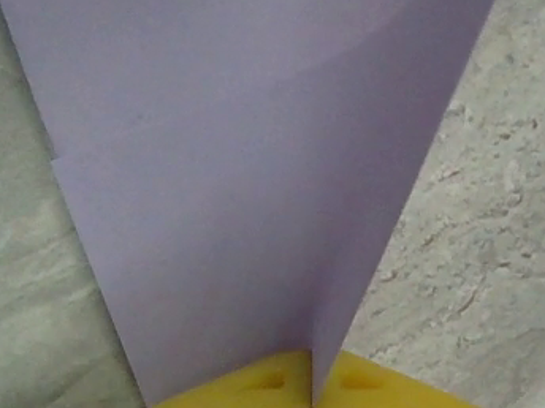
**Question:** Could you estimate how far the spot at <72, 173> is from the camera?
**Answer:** Its depth is about 8.6 centimetres.

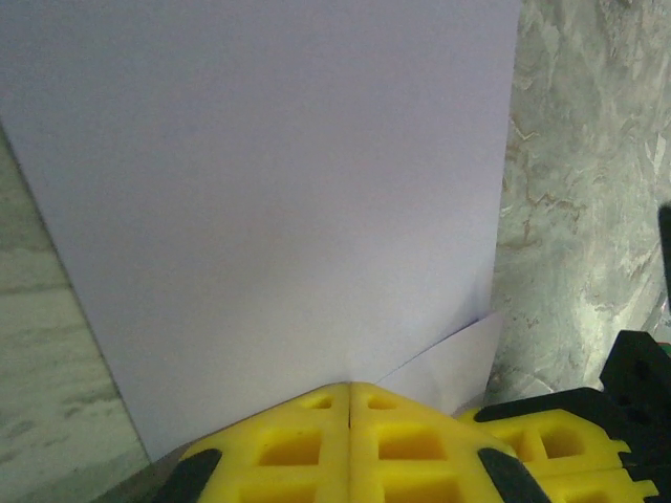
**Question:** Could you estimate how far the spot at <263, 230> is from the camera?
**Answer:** Its depth is about 6.6 centimetres.

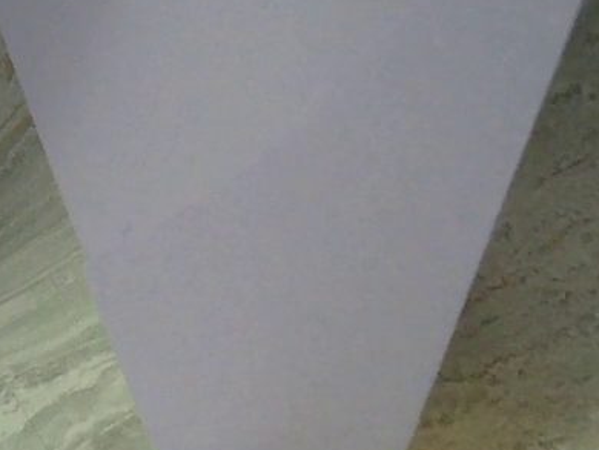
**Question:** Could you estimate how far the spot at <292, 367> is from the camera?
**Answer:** Its depth is about 9.1 centimetres.

